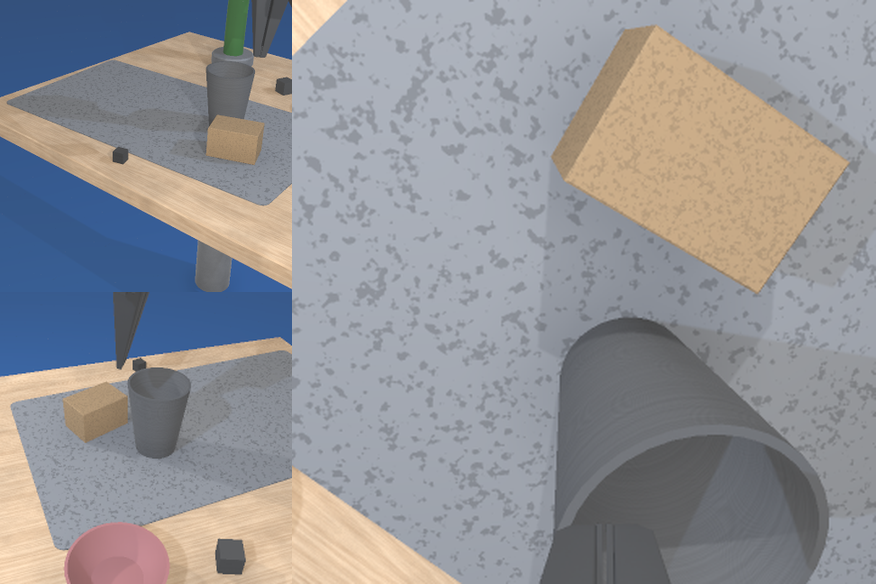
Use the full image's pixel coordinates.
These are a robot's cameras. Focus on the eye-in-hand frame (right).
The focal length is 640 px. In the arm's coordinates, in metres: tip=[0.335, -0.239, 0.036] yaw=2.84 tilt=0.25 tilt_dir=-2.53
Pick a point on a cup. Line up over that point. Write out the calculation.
Cup: at (685, 483)
Spot straight below the gripper: (549, 296)
Gap right in the image ≈ 0.046 m
Gap up in the image ≈ -0.064 m
Image right, in the arm's axes = (cos(yaw), sin(yaw)) = (cos(2.84), sin(2.84)) = (-0.955, 0.297)
Image up, in the arm's axes = (-sin(yaw), cos(yaw)) = (-0.297, -0.955)
Move = gap right * image right + gap up * image up = 0.046 * (-0.955, 0.297) + (-0.064) * (-0.297, -0.955) = (-0.025, 0.075) m
Target = tip + move = (0.335, -0.239) + (-0.025, 0.075) = (0.310, -0.164) m
Distance to move = sqrt((-0.025)^2 + 0.075^2) = 0.079 m
Lined up before the move (within 0.02 m)? 0.079 >= 0.02, so no
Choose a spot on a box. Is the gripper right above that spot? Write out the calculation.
Box: at (695, 158)
Spot straight below the gripper: (549, 296)
Gap right in the image ≈ 0.042 m
Gap up in the image ≈ 0.060 m
Image right, in the arm's axes = (cos(yaw), sin(yaw)) = (cos(2.84), sin(2.84)) = (-0.955, 0.297)
Image up, in the arm's axes = (-sin(yaw), cos(yaw)) = (-0.297, -0.955)
Move = gap right * image right + gap up * image up = 0.042 * (-0.955, 0.297) + 0.060 * (-0.297, -0.955) = (-0.058, -0.045) m
Target = tip + move = (0.335, -0.239) + (-0.058, -0.045) = (0.277, -0.284) m
Distance to move = sqrt((-0.058)^2 + (-0.045)^2) = 0.073 m
Lined up (within 0.02 m)? 0.073 >= 0.02, so no
